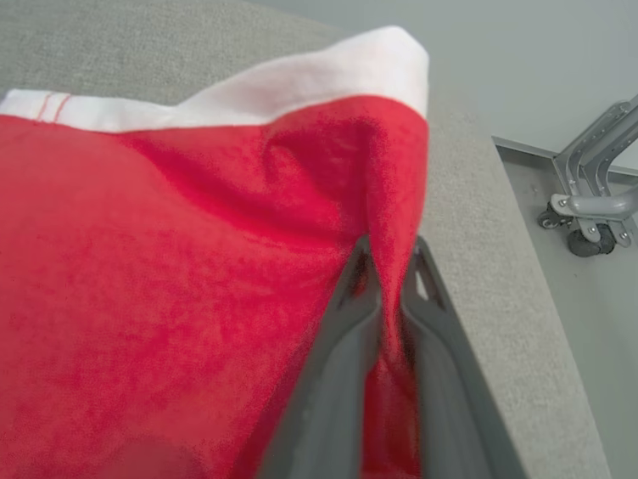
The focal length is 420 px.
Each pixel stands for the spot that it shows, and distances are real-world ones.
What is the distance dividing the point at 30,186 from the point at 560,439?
22.8 centimetres

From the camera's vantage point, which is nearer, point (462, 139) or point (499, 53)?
point (462, 139)

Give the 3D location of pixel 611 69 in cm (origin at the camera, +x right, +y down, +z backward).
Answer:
(47.4, -28.0, -59.7)

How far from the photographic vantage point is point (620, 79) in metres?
0.606

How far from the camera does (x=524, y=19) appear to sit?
1.802 ft

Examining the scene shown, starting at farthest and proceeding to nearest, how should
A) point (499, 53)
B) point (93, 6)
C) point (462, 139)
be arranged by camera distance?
point (499, 53)
point (462, 139)
point (93, 6)

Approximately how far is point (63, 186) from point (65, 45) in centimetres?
9.1

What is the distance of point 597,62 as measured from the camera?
59.1 cm

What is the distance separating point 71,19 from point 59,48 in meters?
0.025

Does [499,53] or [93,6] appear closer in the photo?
[93,6]

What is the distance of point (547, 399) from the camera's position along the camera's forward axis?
7.12 inches

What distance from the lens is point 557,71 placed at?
0.611m

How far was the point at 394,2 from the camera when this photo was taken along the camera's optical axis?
1.765 feet

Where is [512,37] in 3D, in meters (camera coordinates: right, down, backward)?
(0.289, -0.305, -0.576)

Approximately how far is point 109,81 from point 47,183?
6.7 centimetres

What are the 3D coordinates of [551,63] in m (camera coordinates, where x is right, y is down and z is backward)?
(0.368, -0.283, -0.601)

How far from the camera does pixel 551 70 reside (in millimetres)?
609

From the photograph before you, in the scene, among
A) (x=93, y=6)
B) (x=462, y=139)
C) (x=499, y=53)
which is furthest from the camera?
(x=499, y=53)

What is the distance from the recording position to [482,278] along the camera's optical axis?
8.12 inches

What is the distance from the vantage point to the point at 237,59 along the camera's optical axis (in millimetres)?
233

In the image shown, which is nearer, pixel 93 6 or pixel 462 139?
pixel 93 6

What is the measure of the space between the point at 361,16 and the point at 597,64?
0.392m

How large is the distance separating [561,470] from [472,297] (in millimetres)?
82
